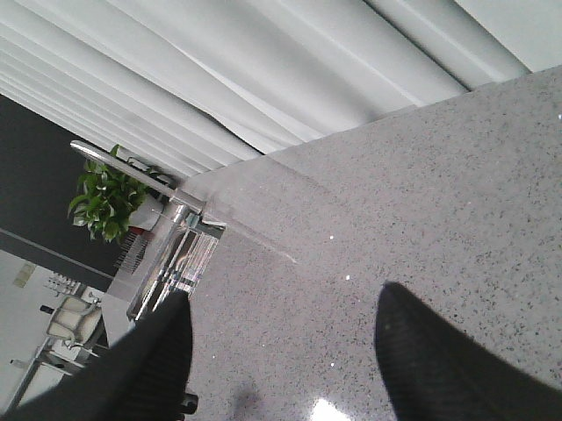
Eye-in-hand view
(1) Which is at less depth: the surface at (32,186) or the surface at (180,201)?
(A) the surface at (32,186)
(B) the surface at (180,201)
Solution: (B) the surface at (180,201)
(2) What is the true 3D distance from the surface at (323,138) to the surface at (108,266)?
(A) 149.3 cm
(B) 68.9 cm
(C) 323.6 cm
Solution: (A) 149.3 cm
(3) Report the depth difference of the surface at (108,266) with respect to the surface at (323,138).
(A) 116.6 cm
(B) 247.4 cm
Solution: (A) 116.6 cm
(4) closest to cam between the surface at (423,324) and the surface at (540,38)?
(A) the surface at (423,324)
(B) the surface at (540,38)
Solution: (A) the surface at (423,324)
